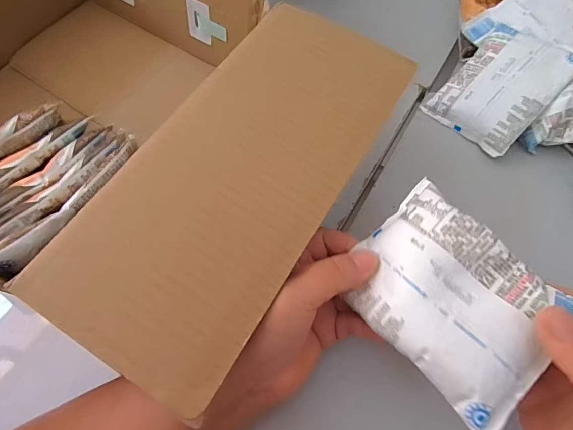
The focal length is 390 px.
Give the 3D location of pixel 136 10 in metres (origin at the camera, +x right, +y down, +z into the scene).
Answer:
(-0.178, -0.243, 0.455)

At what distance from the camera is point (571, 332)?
0.194 meters

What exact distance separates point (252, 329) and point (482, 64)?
35.9cm

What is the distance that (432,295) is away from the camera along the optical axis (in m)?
0.229

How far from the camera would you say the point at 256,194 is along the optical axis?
255 millimetres

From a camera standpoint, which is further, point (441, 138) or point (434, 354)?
point (441, 138)

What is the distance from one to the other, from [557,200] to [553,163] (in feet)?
0.123

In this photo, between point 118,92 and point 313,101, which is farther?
point 118,92

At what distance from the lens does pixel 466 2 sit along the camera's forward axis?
45.9cm

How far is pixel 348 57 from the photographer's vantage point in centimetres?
32.1

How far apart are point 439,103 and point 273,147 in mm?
234

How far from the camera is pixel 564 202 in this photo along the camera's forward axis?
384 mm

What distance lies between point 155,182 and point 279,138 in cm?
9.0

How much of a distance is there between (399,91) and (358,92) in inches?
1.27

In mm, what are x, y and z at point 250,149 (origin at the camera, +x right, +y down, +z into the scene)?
(-25, -45, 269)

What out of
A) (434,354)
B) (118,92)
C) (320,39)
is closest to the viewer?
(434,354)

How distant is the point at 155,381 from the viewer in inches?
8.25

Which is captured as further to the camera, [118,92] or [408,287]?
[118,92]

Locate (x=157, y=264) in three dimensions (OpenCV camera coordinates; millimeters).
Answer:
(-77, 29, 232)

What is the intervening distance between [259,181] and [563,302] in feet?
0.626

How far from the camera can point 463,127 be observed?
0.405 m

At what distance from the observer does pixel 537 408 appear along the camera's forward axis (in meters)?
0.246

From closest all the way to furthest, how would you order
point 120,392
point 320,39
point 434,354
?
point 434,354, point 120,392, point 320,39
